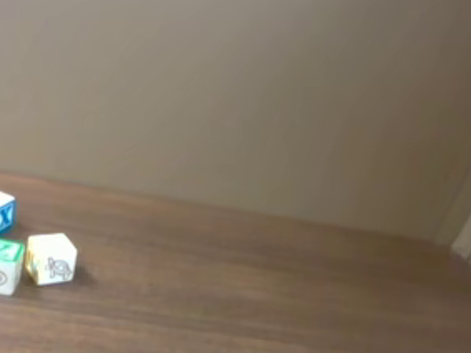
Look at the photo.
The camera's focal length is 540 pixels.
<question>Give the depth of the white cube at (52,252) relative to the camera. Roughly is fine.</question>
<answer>Maybe 43 cm.</answer>
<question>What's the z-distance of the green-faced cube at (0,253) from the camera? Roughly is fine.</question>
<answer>Depth: 40 cm.</answer>
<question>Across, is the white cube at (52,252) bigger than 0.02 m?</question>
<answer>yes</answer>
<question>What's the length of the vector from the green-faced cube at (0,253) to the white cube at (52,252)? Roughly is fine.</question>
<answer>Best guess: 4 cm.</answer>
